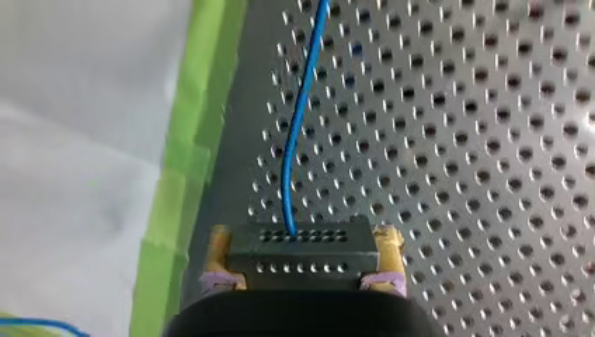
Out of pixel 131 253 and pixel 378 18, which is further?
pixel 131 253

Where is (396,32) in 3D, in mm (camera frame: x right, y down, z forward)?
(60, -90, 260)

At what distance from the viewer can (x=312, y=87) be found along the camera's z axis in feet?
0.919

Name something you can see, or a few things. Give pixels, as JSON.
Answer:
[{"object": "blue cable", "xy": [298, 120]}, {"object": "black connector", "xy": [301, 242]}]

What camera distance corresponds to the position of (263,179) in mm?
302

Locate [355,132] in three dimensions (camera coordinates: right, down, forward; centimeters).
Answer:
(3.7, -3.2, 27.9)

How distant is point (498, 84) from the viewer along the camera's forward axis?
0.252 metres

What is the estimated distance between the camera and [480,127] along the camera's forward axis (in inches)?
10.29

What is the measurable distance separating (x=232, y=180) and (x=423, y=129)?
0.138 m

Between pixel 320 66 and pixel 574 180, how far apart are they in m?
0.170

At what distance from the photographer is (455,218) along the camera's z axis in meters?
0.284

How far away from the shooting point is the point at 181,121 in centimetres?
30.9

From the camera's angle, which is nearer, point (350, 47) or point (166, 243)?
point (350, 47)

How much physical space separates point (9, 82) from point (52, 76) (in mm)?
45

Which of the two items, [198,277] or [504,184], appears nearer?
[504,184]

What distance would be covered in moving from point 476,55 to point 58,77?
12.03 inches

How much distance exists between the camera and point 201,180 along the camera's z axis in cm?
31.5

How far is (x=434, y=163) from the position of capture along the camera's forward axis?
27.1cm
